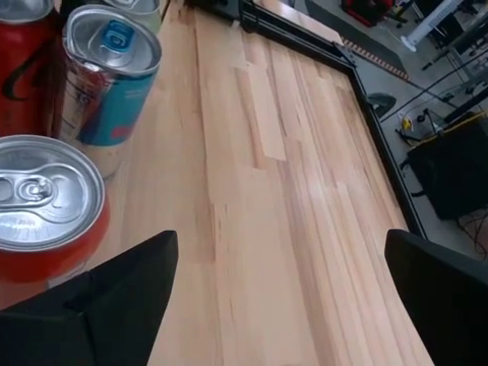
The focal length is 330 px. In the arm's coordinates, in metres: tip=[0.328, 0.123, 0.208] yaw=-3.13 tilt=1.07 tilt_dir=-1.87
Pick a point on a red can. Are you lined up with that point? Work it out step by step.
Red can: pixel (19, 208)
Spot straight below the gripper: (130, 348)
Offset right in the image ≈ -0.085 m
Offset up in the image ≈ 0.019 m
Image right, in the arm's axes = (cos(yaw), sin(yaw)) = (cos(-3.13), sin(-3.13)) = (-1.000, -0.012)
Image up, in the arm's axes = (-sin(yaw), cos(yaw)) = (0.012, -1.000)
Move = offset right × image right + offset up × image up = -0.085 × (-1.000, -0.012) + 0.019 × (0.012, -1.000) = (0.085, -0.018) m
Target = tip + move = (0.328, 0.123) + (0.085, -0.018) = (0.413, 0.105) m
Length of the move = √(0.085² + (-0.018)²) = 0.087 m
Lined up (within 0.02 m)? 0.087 ≥ 0.02, so no
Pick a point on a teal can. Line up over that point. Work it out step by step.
Teal can: pixel (105, 71)
Spot straight below the gripper: (130, 348)
Offset right in the image ≈ -0.076 m
Offset up in the image ≈ 0.103 m
Image right, in the arm's axes = (cos(yaw), sin(yaw)) = (cos(-3.13), sin(-3.13)) = (-1.000, -0.012)
Image up, in the arm's axes = (-sin(yaw), cos(yaw)) = (0.012, -1.000)
Move = offset right × image right + offset up × image up = -0.076 × (-1.000, -0.012) + 0.103 × (0.012, -1.000) = (0.077, -0.102) m
Target = tip + move = (0.328, 0.123) + (0.077, -0.102) = (0.405, 0.021) m
Length of the move = √(0.077² + (-0.102)²) = 0.128 m
Lined up before the move (within 0.02 m)? 0.128 ≥ 0.02, so no
